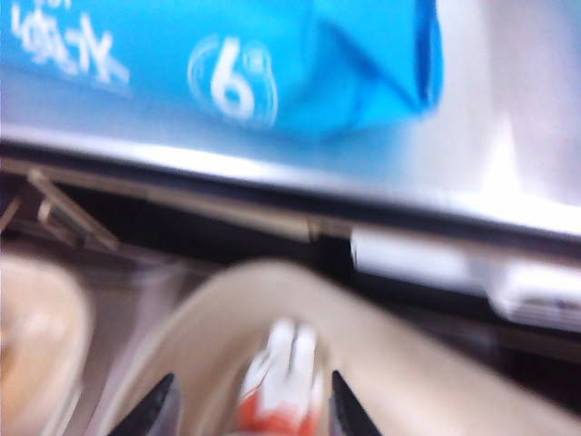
Prompt: What is the true 3D distance from the spot at (x=161, y=332) to the spot at (x=405, y=156), in m? Round it. Reply in plain English.
Response: Roughly 0.12m.

Prompt: Estimate how far from the lens the spot at (x=476, y=125) is. (in m) Round it. Reply in plain English.
Response: 0.12m or so.

Prompt: the camera and the spot at (x=553, y=220) more than 0.042m apart?
Response: yep

Prompt: Could you estimate how far the spot at (x=161, y=332) is from the camera, in m? Round it. Reply in plain English.
Response: Its depth is about 0.17m.

Prompt: Give the 3D distance separating the spot at (x=39, y=98) and the spot at (x=553, y=220). (in m) Round it. Reply in plain English.
Response: Estimated: 0.17m.

Prompt: Distance from camera to the spot at (x=318, y=381) minus distance to the spot at (x=39, y=98): what is it, in m? Round it. Reply in plain English.
Response: Around 0.04m, I think.

Prompt: Report the depth value at the spot at (x=405, y=156). (in m) Round it. Reply in plain English.
Response: I'd estimate 0.12m.

